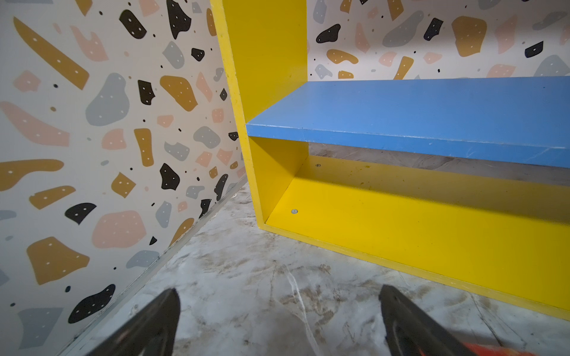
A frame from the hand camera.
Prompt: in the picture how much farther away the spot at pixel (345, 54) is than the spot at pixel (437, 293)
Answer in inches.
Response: 8.7

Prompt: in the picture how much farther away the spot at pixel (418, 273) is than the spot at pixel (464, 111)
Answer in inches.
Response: 1.6

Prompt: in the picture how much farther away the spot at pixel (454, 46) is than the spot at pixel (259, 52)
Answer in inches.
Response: 5.6

